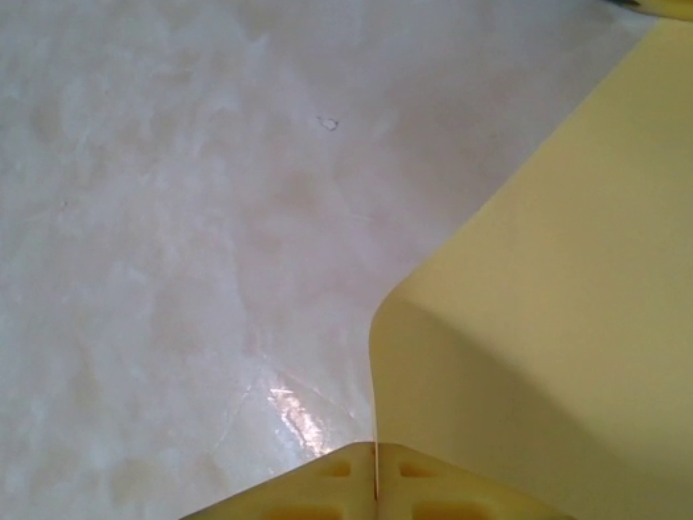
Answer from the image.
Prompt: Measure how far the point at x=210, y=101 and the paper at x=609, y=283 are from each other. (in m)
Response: about 0.133 meters

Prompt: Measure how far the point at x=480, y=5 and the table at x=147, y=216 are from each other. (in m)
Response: about 0.119 meters

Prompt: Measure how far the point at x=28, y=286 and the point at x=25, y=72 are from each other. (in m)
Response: about 0.101 meters

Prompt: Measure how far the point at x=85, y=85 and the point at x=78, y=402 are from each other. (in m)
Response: about 0.122 meters

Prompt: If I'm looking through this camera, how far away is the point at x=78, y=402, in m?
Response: about 0.162 meters

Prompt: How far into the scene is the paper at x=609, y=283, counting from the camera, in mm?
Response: about 107 millimeters

